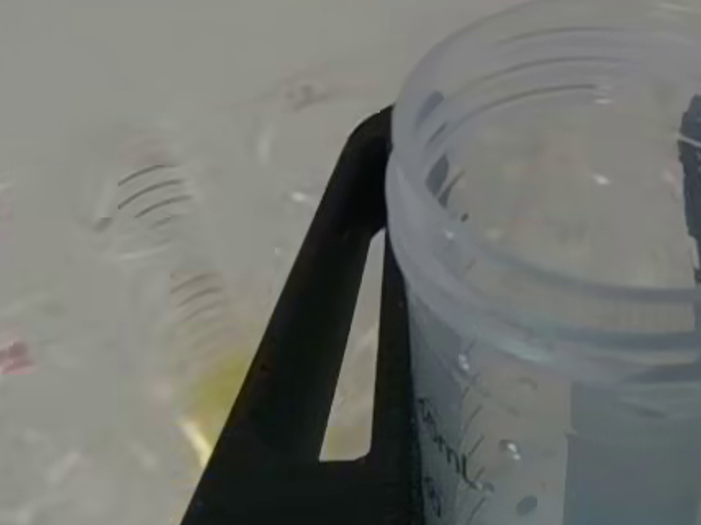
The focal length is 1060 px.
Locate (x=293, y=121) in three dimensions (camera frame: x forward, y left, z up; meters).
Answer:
(0.332, 0.017, 0.044)

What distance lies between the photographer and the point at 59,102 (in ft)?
1.142

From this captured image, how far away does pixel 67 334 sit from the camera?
29.8 cm

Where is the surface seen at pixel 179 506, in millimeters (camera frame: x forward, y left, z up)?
(267, 40, -58)

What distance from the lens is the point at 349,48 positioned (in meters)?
0.348

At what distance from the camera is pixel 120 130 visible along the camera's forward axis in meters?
0.338

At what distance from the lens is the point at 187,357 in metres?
0.290

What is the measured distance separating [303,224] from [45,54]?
4.58 inches

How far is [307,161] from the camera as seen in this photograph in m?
0.323

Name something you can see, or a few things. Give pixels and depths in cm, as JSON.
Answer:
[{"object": "yellow-liquid tube", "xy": [208, 327], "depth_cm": 29.4}]

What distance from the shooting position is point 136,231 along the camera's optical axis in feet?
1.036

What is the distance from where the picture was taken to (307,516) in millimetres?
76

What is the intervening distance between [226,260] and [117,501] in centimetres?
7.2
